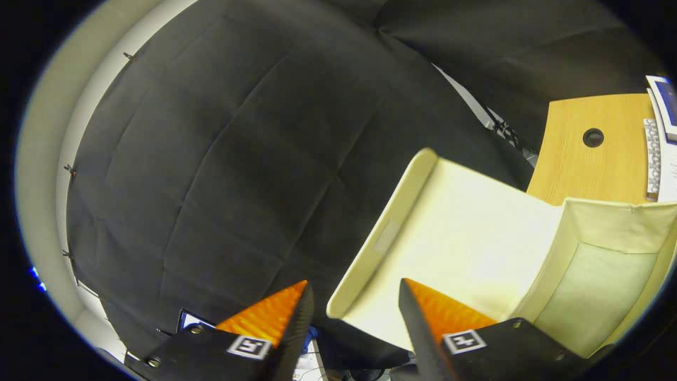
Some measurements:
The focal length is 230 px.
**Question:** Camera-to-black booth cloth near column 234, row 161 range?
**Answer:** That's 24.1 inches.

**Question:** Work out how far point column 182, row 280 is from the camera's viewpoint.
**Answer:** Estimated at 24.5 inches.

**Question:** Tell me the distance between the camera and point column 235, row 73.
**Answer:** 22.8 inches.

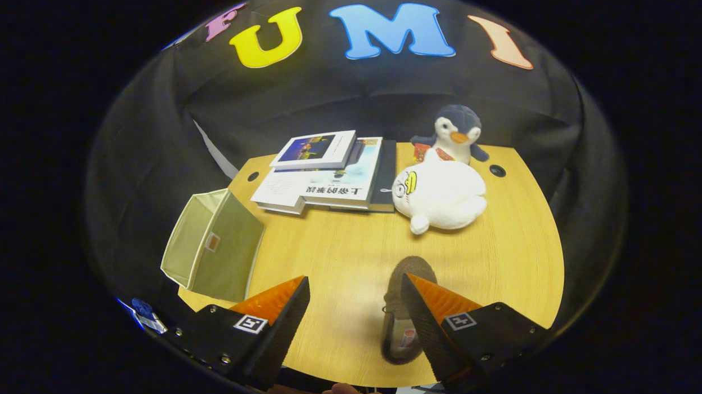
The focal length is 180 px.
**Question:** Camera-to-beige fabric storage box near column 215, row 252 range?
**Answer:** That's 11.5 inches.

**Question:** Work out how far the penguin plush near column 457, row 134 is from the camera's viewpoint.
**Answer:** Estimated at 11.4 inches.

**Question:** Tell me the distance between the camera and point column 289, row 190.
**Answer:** 17.7 inches.

